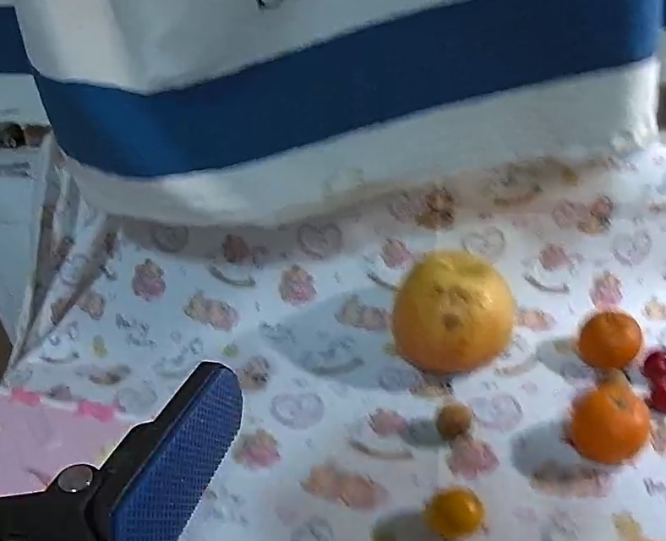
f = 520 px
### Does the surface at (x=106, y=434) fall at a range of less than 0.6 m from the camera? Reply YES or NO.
YES

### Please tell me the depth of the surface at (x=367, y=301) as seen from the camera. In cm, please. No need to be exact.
~43 cm

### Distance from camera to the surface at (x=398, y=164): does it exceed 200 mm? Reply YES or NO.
YES

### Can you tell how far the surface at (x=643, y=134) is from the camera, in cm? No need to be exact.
~25 cm

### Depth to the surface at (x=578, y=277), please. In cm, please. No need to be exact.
~41 cm

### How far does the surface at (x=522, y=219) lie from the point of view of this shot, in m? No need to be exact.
~0.39 m

